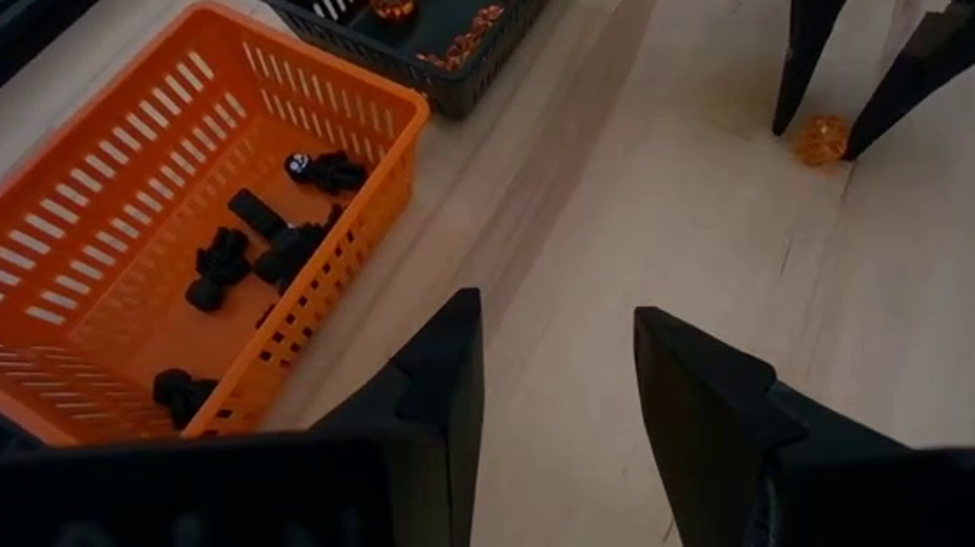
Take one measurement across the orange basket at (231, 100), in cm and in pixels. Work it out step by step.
True size: about 15.2 cm
Edge pixels: (37, 435), (304, 45)
Apparent size = sqrt((304 - 37)^2 + (435 - 45)^2) = 473 px
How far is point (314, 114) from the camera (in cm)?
24.9
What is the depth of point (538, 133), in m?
0.272
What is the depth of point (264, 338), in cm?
17.0
